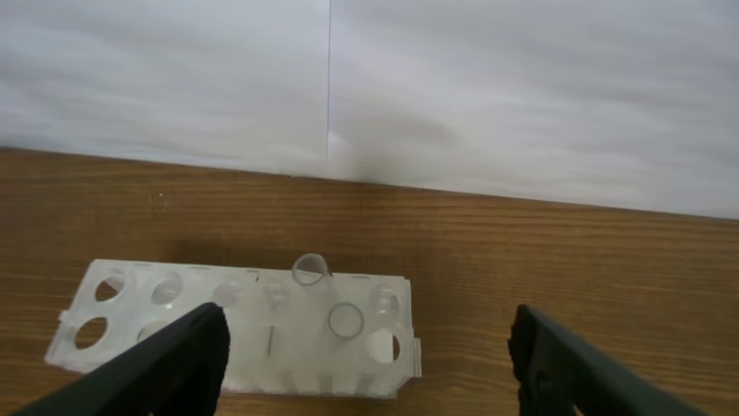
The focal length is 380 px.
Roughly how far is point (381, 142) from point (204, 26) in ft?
0.513

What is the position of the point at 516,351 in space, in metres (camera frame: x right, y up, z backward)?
(0.037, -0.035, -0.093)

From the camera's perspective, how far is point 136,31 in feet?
0.834

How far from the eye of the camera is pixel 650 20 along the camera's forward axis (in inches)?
8.97

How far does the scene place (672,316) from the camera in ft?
1.055

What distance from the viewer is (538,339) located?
0.272ft

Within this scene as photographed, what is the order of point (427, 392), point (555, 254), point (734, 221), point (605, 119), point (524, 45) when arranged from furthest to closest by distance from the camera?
point (734, 221), point (555, 254), point (605, 119), point (427, 392), point (524, 45)

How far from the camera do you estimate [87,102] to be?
1.005 feet

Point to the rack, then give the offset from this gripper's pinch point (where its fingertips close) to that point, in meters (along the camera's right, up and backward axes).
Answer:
(289,347), offset (-0.041, -0.039, -0.095)

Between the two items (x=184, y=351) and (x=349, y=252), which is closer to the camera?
(x=184, y=351)

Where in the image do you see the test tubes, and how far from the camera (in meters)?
(310, 272), 0.217 meters

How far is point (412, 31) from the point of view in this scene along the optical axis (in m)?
0.246

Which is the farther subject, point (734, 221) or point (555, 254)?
point (734, 221)

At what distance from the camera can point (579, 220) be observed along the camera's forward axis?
369 millimetres

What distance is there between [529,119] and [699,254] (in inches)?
9.10

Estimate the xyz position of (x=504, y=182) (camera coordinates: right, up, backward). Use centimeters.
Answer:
(12.8, 2.8, -35.6)

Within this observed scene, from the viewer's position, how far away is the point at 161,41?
259mm

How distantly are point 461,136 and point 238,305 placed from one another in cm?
21.7

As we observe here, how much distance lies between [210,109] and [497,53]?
8.72 inches
